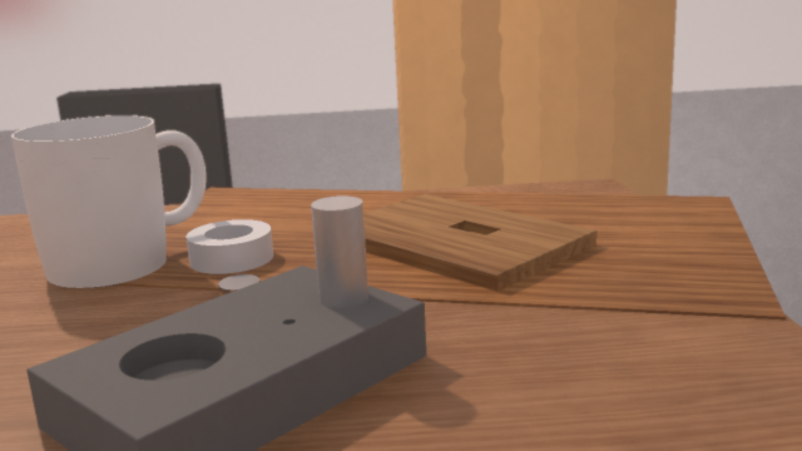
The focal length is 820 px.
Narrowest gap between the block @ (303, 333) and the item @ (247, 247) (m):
0.082
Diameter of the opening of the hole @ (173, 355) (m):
0.044
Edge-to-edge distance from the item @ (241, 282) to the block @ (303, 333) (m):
0.051
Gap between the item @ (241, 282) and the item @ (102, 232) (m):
0.055
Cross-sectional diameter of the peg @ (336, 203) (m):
0.024
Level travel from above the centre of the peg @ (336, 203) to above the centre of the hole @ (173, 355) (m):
0.089
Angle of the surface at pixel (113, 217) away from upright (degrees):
2
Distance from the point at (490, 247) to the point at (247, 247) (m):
0.154
